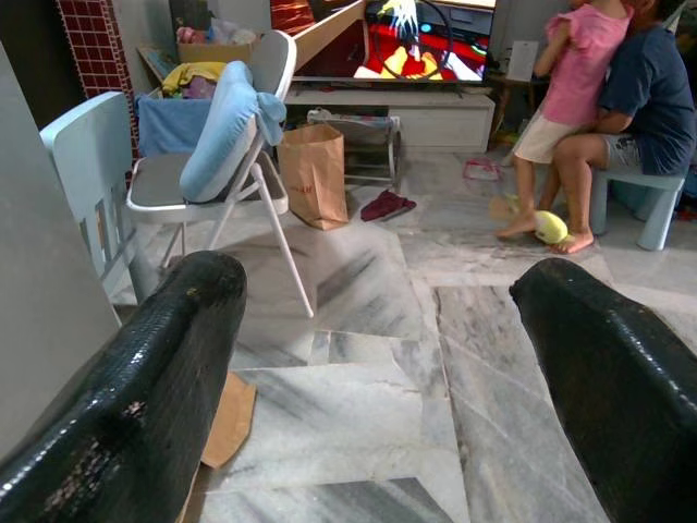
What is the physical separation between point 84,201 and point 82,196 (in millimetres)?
14

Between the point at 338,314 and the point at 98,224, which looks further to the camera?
the point at 338,314

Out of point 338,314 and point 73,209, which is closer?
point 73,209

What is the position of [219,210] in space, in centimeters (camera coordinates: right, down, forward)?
(-31.0, -10.6, 106.2)

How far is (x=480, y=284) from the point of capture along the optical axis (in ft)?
4.856

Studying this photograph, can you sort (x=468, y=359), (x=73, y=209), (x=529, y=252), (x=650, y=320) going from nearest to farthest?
1. (x=650, y=320)
2. (x=73, y=209)
3. (x=468, y=359)
4. (x=529, y=252)

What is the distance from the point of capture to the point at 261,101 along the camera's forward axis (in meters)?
0.952

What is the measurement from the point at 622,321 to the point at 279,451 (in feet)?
3.329

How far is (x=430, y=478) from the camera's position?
924 mm

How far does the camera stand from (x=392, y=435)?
100.6 cm

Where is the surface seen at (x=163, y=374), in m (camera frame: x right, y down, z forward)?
(-0.026, 0.017, 0.063)

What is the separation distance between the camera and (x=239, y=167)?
0.995 metres

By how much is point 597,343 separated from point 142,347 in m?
0.072

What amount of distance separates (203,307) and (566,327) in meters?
0.067

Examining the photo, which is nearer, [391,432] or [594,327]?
[594,327]

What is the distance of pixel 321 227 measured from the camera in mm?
1765

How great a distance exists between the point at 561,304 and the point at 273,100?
95.1cm

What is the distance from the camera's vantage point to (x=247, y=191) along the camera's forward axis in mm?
1043

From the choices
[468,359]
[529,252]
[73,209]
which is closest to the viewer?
[73,209]

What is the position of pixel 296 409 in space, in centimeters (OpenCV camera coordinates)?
(-12.5, 37.0, 106.3)

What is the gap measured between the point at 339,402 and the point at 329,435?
0.093 m

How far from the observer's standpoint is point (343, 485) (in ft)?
2.996

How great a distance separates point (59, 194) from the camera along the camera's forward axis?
0.682m
